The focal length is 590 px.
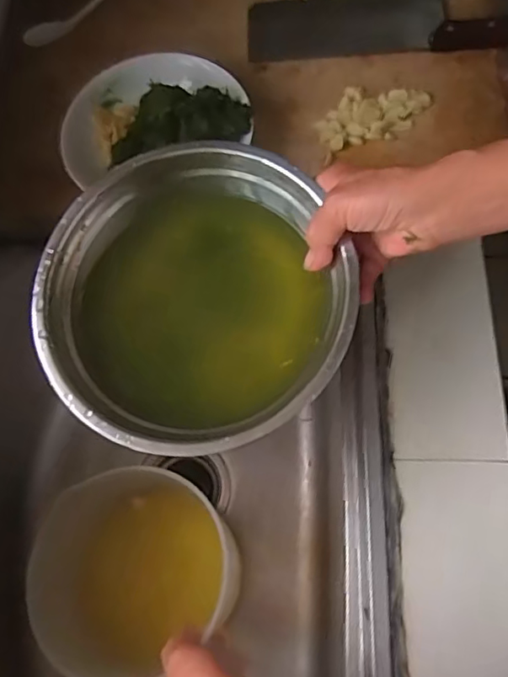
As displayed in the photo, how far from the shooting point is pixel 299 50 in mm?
636

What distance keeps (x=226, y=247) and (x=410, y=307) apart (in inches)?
7.51

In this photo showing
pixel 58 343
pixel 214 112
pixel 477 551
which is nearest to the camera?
pixel 58 343

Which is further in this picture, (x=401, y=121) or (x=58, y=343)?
(x=401, y=121)

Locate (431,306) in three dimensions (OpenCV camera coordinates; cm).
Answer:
(16.5, -3.0, 54.0)

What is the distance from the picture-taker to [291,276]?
0.451m

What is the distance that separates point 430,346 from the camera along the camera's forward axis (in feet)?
1.759

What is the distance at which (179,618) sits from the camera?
615mm

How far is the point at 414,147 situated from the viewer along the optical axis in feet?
1.882

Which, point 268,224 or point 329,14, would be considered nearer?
point 268,224

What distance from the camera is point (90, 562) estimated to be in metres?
0.603

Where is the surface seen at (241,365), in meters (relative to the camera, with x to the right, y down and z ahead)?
(-0.009, 0.019, 0.445)

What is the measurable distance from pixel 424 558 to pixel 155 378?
251 mm

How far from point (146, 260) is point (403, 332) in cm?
24.2

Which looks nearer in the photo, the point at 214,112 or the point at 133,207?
the point at 133,207

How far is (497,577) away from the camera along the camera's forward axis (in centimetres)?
46.0

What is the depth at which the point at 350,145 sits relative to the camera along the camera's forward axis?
578 millimetres

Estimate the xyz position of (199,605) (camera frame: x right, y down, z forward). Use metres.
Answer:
(-0.055, 0.269, 0.622)

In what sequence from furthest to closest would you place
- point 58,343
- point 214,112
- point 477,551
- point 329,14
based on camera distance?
point 329,14
point 214,112
point 477,551
point 58,343

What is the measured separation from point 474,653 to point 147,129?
51.0 cm

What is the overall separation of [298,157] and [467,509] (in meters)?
0.364

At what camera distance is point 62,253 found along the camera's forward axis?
0.445 m

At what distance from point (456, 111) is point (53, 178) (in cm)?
41.8
